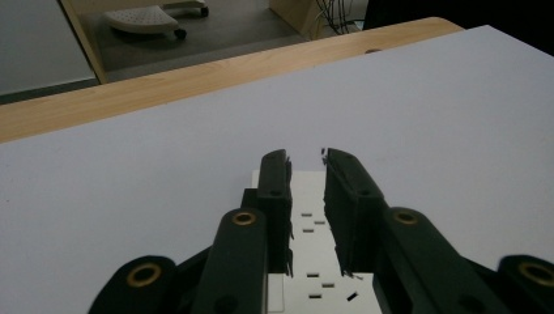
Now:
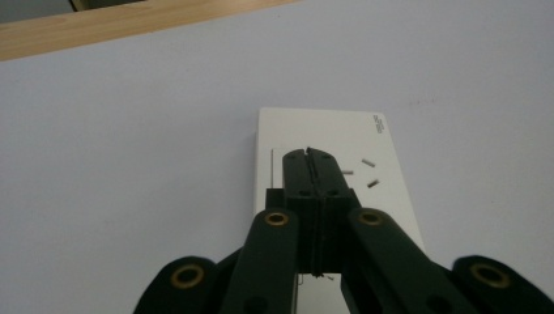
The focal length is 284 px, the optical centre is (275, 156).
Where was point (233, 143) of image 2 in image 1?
[232, 197]
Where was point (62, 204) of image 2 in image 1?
[97, 250]
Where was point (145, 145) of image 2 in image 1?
[162, 201]
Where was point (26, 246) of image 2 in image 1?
[70, 285]
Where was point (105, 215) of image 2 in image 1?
[130, 259]
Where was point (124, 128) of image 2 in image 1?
[145, 186]
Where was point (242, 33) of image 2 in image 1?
[240, 102]
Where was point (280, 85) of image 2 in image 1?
[270, 147]
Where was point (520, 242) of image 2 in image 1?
hidden
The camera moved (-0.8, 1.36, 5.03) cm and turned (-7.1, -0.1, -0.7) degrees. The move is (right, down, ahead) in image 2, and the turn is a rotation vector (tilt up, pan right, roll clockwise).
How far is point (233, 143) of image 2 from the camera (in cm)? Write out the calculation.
Same point in image 1: (232, 197)
Lens distortion: small
With the camera's turn undone = (232, 197) rotated by (7.1, 0.1, 0.7) degrees = (233, 161)
Parallax in y = 161 - 143 = 18 px
Pixels from centre = 161 - 156 = 5 px
Depth = (focal length * move down - pixels from centre * move ahead) / parallax = (284 * 1.36 - 5 * 5.03) / 18 = (386.24 - 25.15) / 18 = 361.09 / 18 = 20.1 cm
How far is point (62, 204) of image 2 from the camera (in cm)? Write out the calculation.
Same point in image 1: (97, 250)
Lens distortion: small
With the camera's turn undone = (97, 250) rotated by (7.1, 0.1, 0.7) degrees = (102, 210)
Parallax in x = 102 - 62 = 40 px
Pixels from centre = 102 - 275 = -173 px
Depth = (focal length * move right - pixels from centre * move ahead) / parallax = (284 * (-0.8) - (-173) * 5.03) / 40 = (-227.2 - (-870.19)) / 40 = 642.99 / 40 = 16.1 cm
